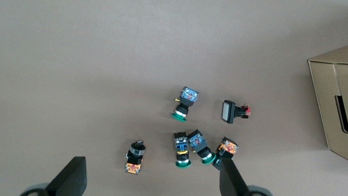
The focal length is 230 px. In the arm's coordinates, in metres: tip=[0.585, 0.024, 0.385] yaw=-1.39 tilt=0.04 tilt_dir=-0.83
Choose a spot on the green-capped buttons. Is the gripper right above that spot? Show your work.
Green-capped buttons: at (181, 145)
Going straight down, the gripper lands at: (158, 89)
Gap right in the picture ≈ 0.052 m
Gap up in the picture ≈ -0.127 m
Picture right, in the arm's axes = (cos(yaw), sin(yaw)) = (cos(-1.39), sin(-1.39)) = (0.180, -0.984)
Picture up, in the arm's axes = (-sin(yaw), cos(yaw)) = (0.984, 0.180)
Move = gap right × picture right + gap up × picture up = 0.052 × (0.180, -0.984) + (-0.127) × (0.984, 0.180) = (-0.116, -0.074) m
New position = tip + move = (0.585, 0.024) + (-0.116, -0.074) = (0.469, -0.050) m
Length of the move = √((-0.116)² + (-0.074)²) = 0.138 m
Lined up (within 0.02 m)? 0.138 ≥ 0.02, so no
